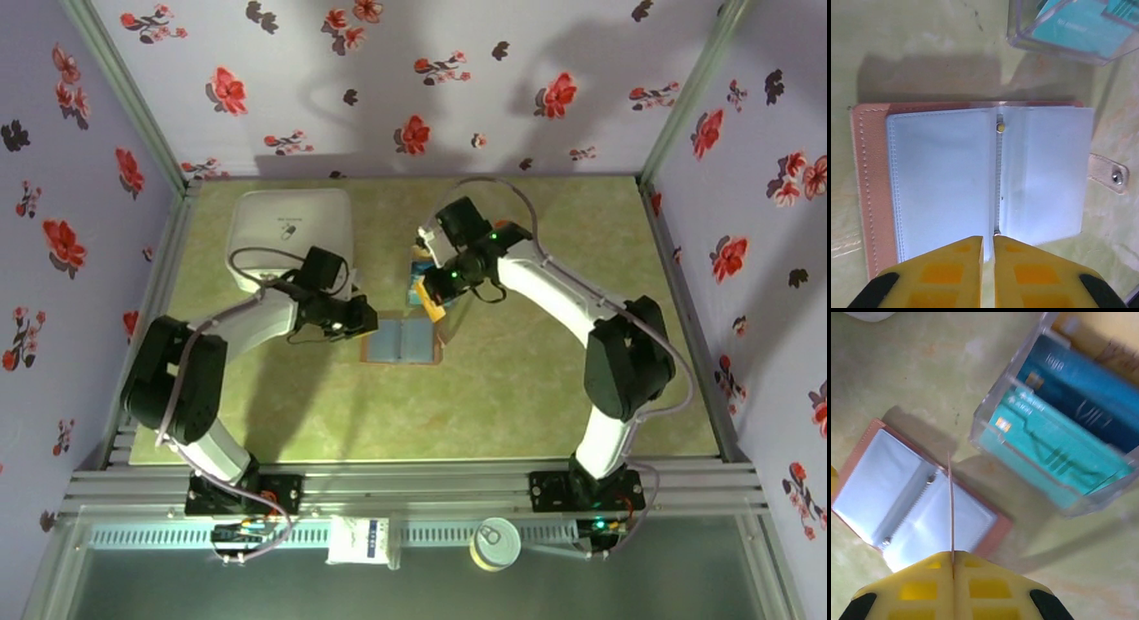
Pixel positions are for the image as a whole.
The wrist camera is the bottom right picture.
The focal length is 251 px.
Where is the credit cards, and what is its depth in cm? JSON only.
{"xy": [1055, 446], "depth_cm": 16.7}
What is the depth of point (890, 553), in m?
0.23
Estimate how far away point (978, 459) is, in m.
0.22
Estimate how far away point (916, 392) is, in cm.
23.4
